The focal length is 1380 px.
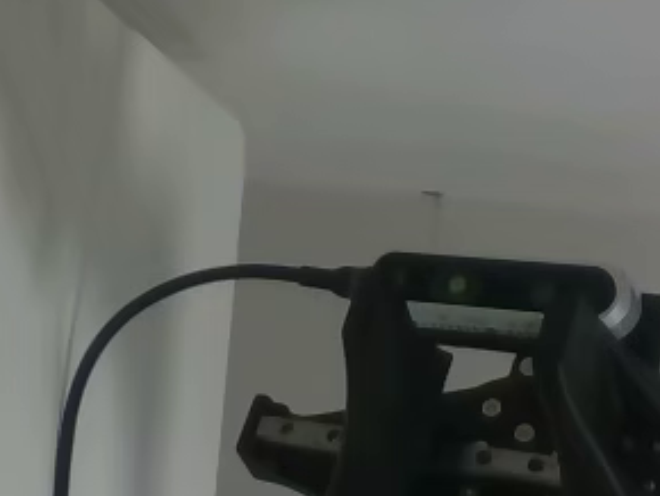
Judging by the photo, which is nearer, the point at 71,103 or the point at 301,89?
the point at 71,103

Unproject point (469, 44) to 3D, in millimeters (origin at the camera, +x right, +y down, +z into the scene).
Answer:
(61, -89, 620)

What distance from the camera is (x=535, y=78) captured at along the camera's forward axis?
66.6cm

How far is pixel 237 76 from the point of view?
27.29 inches

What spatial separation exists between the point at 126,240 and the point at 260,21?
0.403 feet

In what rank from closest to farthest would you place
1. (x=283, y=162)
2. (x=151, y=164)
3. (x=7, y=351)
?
(x=7, y=351)
(x=151, y=164)
(x=283, y=162)

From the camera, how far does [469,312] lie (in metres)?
0.331

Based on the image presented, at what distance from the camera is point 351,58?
65.3 cm

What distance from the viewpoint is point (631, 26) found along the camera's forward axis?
1.914 ft

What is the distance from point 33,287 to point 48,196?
32 millimetres

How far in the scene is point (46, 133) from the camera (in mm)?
454

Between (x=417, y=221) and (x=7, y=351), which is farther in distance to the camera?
(x=417, y=221)

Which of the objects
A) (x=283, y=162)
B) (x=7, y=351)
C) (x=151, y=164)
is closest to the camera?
(x=7, y=351)

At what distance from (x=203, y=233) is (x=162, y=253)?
0.246 feet

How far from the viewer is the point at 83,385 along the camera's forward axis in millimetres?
500

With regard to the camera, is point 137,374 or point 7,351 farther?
point 137,374

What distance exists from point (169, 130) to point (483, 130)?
22.5 cm

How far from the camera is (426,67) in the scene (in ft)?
2.167

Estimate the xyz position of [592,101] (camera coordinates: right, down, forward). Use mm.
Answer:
(129, -71, 694)

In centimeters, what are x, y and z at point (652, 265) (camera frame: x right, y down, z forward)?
(22.1, 1.2, 96.6)

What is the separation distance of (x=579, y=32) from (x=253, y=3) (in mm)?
137

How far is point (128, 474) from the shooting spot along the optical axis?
58.1 cm
